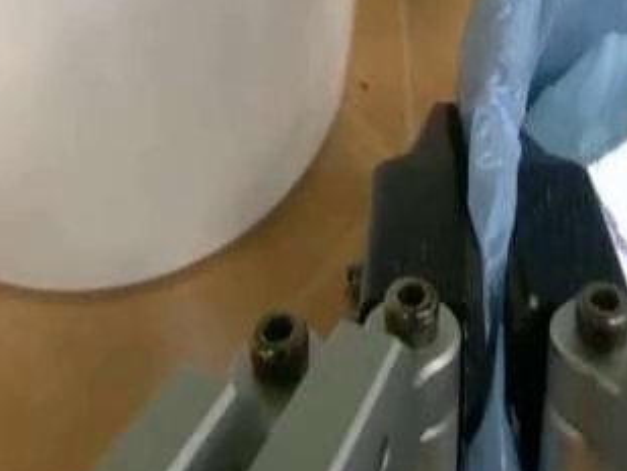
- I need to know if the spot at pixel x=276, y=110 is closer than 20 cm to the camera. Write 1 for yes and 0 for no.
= 0
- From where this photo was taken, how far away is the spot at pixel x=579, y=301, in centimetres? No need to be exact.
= 9
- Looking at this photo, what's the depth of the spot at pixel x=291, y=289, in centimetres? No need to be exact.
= 46
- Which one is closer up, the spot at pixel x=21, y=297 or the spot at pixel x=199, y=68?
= spot at pixel x=199, y=68
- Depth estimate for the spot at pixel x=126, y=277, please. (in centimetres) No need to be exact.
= 45
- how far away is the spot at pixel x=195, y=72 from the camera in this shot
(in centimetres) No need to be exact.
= 35
